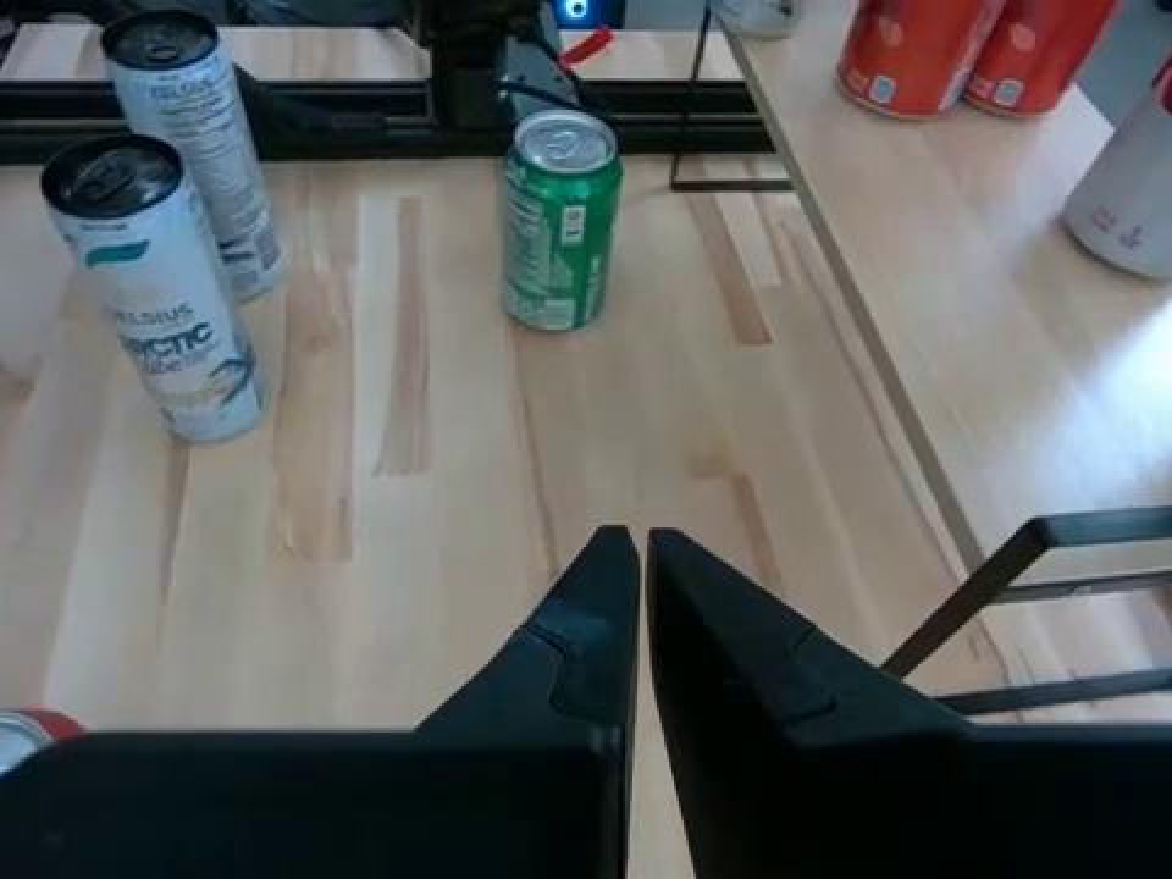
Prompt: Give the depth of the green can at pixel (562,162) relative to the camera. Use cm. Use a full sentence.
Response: Relative to the camera, the green can at pixel (562,162) sits at a depth of 41.0 cm.

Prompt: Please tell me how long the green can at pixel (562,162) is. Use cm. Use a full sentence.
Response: The actual length of the green can at pixel (562,162) is close to 12.6 cm.

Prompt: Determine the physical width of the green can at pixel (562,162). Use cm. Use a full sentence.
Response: The real width of the green can at pixel (562,162) is roughly 5.9 cm.

